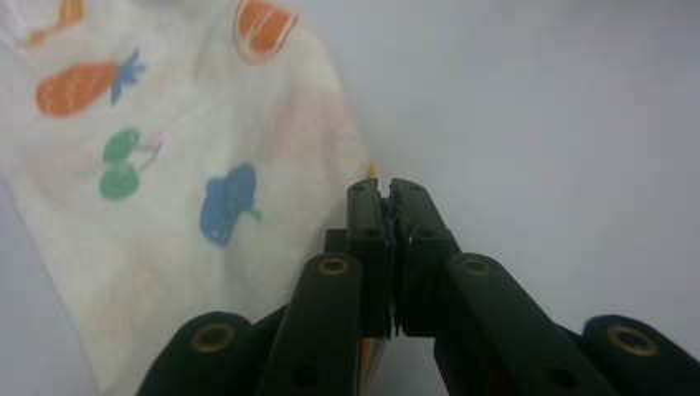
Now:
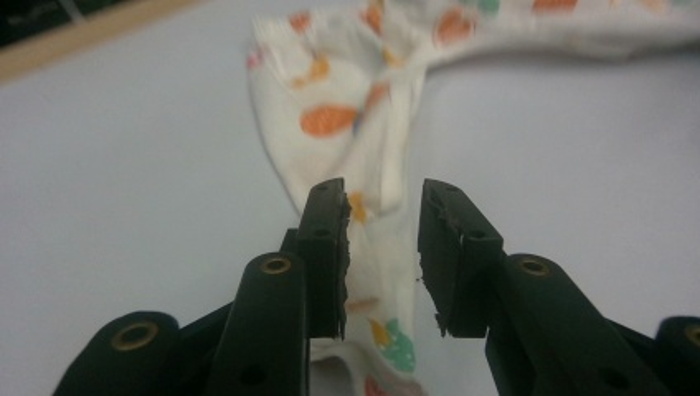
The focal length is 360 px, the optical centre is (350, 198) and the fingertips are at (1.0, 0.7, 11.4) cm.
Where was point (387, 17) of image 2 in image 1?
out of view
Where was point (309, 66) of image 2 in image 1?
[58, 10]
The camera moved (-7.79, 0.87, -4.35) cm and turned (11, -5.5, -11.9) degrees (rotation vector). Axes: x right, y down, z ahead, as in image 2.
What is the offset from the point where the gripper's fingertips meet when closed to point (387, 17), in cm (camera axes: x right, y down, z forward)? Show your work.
Match in image 1: out of view, so can't triangulate
Depth by eye ≈ 26.1 cm
Right of the camera ≈ 2.7 cm
Down from the camera ≈ -13.3 cm
Offset = (right, down, depth) - fingertips = (2.7, -13.3, 26.1) - (1.0, 0.7, 11.4) = (1.7, -14.0, 14.7) cm
Between the fingers? no
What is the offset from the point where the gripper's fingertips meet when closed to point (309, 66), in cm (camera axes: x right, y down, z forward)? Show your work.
Match in image 1: (58, 10)
Lens distortion: small
Without the rotation = (58, 10) rotated by (-11, 5.5, 11.9) degrees = (163, 55)
Disparity in x = 163 - 309 = -146 px
Pixels from centre = 163 - 350 = -187 px
Depth = (focal length * move right - pixels from centre * move ahead) / disparity = (360 * (-7.79) - (-187) * (-4.35)) / (-146) = (-2804.4 - 813.45) / (-146) = -3617.85 / (-146) = 24.8 cm
Right of the camera = (x - centre x) * depth / focal length = (309 - 350) * 24.8 / 360 = -2.8 cm
Down from the camera = (y - centre y) * depth / focal length = (66 - 198) * 24.8 / 360 = -9.1 cm
Offset = (right, down, depth) - fingertips = (-2.8, -9.1, 24.8) - (1.0, 0.7, 11.4) = (-3.8, -9.8, 13.4) cm
Between the fingers? no
